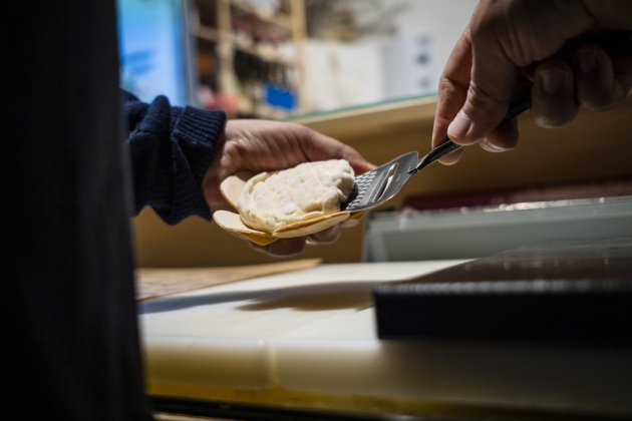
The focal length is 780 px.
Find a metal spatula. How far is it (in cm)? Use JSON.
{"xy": [408, 166], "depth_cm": 60.3}
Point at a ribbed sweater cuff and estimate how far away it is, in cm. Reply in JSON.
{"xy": [192, 159], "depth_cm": 71.3}
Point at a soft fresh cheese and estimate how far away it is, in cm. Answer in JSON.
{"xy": [295, 194], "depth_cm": 61.5}
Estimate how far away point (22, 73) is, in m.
0.360
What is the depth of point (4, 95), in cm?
35.9
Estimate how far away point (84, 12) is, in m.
0.363
